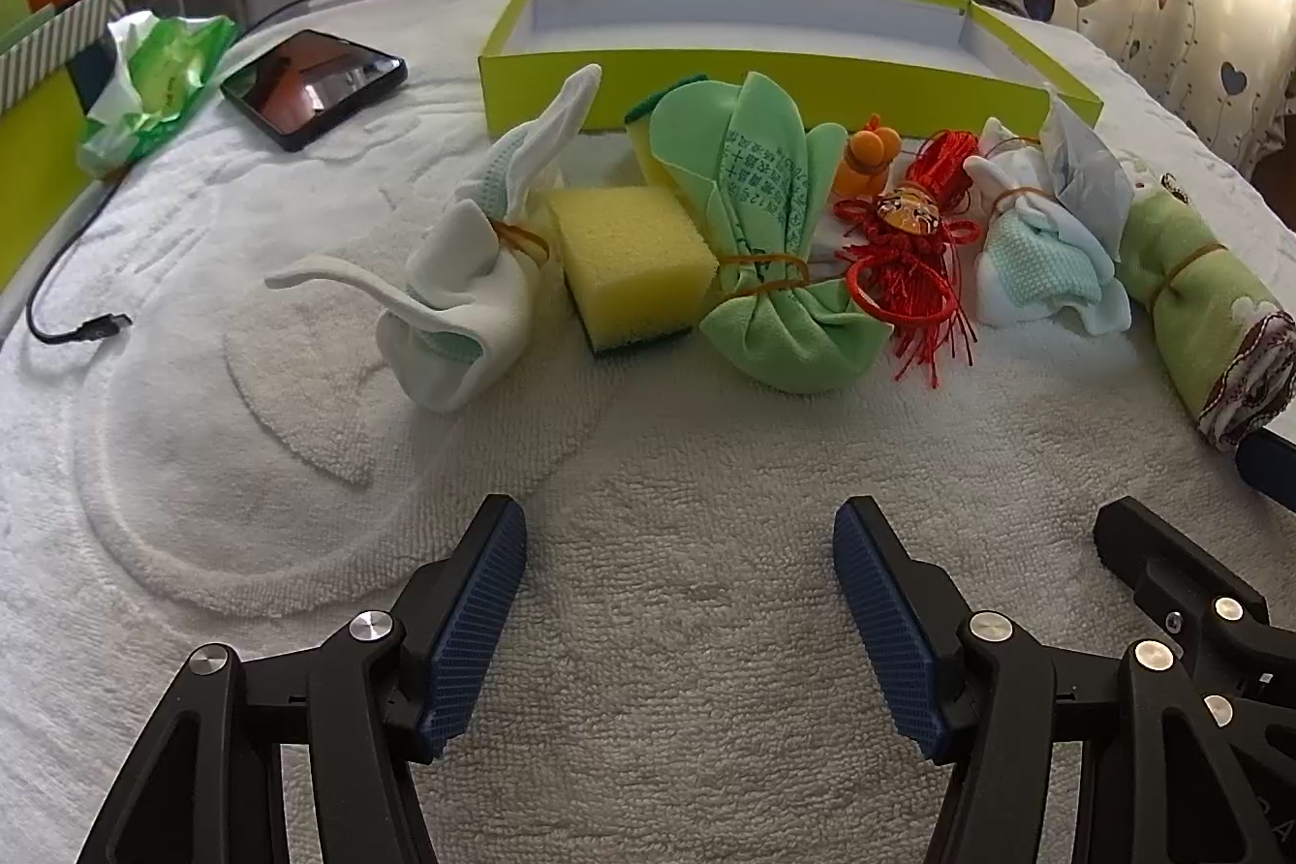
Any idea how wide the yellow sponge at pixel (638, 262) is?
~3.3 cm
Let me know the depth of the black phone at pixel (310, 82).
~25.4 cm
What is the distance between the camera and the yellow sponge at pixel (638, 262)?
~13.3 cm
